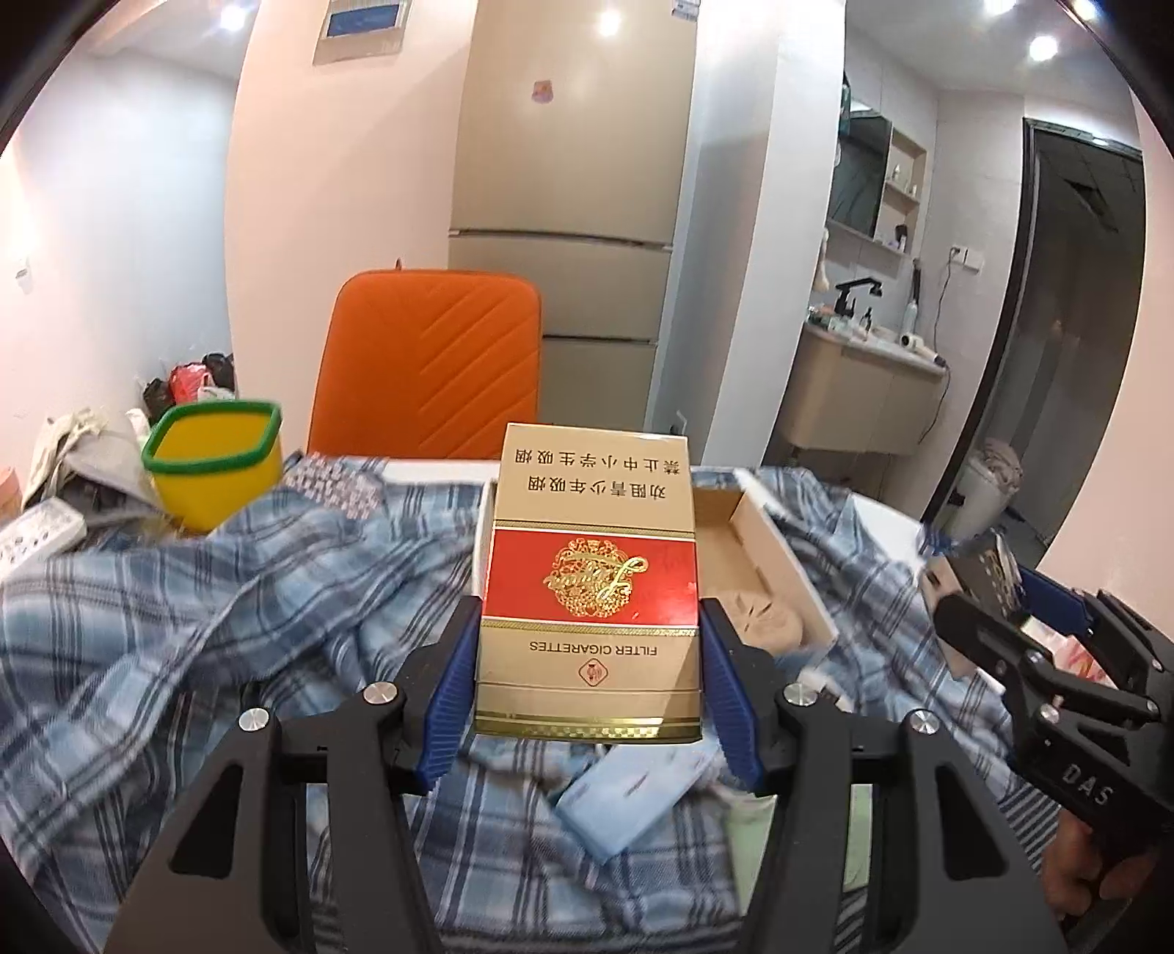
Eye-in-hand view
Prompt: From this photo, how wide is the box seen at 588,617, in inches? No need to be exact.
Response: 2

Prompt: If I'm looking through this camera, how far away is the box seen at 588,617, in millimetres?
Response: 101

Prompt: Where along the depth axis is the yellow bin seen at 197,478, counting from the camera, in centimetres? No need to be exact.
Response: 27

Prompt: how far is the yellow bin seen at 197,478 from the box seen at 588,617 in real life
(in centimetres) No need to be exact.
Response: 36

